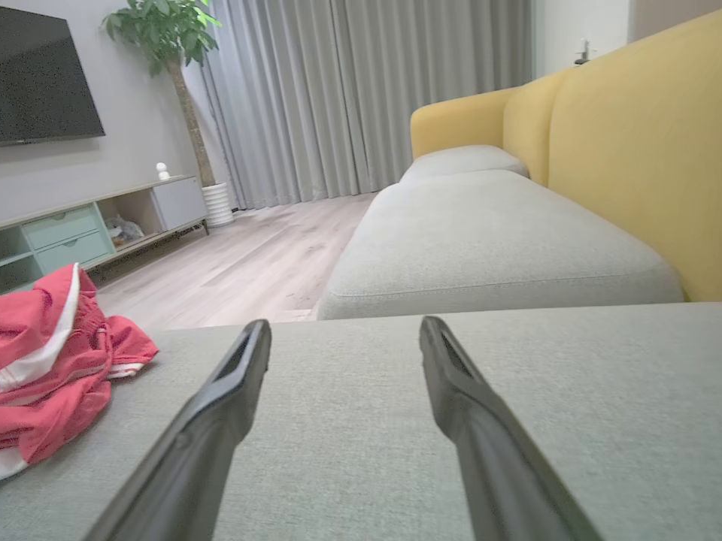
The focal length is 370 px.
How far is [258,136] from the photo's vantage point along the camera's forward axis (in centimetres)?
380.1

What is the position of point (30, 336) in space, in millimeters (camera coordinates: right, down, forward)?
(-283, 55, 292)

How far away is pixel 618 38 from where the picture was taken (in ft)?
5.027

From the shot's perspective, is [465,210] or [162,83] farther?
[162,83]

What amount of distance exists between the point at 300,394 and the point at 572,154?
3.837 ft

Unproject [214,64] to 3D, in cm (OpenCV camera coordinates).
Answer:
(-141.7, -198.6, 363.6)

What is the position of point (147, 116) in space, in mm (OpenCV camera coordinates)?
(-1725, -1245, 2978)

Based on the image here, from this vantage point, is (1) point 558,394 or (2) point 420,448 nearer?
(2) point 420,448

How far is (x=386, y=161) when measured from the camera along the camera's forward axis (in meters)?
3.658

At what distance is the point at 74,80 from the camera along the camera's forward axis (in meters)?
2.293

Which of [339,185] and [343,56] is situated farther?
[339,185]

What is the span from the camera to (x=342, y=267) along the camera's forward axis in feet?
2.321

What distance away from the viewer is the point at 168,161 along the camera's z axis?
3154 millimetres

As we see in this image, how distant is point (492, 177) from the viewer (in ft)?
4.220

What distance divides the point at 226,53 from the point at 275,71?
52.2 cm

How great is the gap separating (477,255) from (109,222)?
103.52 inches

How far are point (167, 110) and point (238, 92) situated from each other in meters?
0.766

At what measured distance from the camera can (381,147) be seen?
3627 mm

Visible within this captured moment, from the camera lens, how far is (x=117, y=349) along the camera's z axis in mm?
379

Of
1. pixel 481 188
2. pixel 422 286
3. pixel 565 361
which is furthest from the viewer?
pixel 481 188

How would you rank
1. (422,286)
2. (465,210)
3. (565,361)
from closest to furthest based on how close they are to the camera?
(565,361) < (422,286) < (465,210)

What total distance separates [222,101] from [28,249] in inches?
101.35

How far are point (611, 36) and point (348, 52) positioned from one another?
92.02 inches
